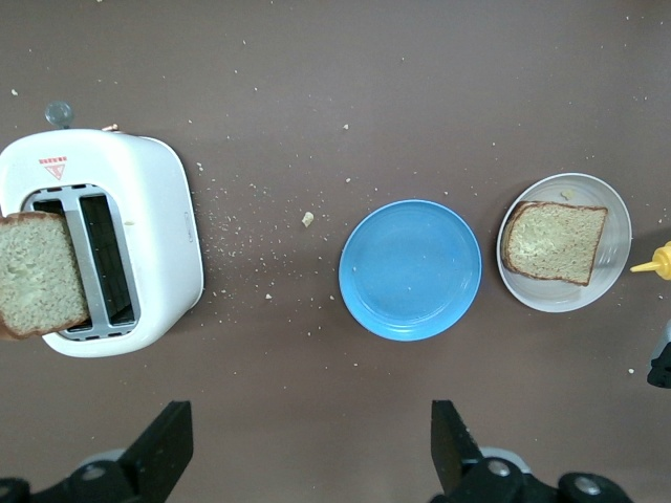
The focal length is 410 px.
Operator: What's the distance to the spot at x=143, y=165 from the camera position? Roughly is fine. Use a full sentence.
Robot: The range from the camera to the spot at x=143, y=165 is 16 inches.
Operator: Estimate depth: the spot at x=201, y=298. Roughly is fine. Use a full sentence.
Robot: Measured from the camera, the spot at x=201, y=298 is 22 inches away.
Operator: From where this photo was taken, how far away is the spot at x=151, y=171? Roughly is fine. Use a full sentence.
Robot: From the lens, the spot at x=151, y=171 is about 16 inches away.
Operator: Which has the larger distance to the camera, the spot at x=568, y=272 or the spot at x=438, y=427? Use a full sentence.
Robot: Between the spot at x=438, y=427 and the spot at x=568, y=272, the one that lies farther from the camera is the spot at x=568, y=272.
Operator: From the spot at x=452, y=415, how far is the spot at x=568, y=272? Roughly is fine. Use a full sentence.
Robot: From the spot at x=452, y=415 to the spot at x=568, y=272 it is 21 inches.
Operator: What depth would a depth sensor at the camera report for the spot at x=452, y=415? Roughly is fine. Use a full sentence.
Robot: The picture puts the spot at x=452, y=415 at a depth of 5 inches.
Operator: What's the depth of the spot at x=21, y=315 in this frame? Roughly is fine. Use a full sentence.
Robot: The range from the camera to the spot at x=21, y=315 is 13 inches.
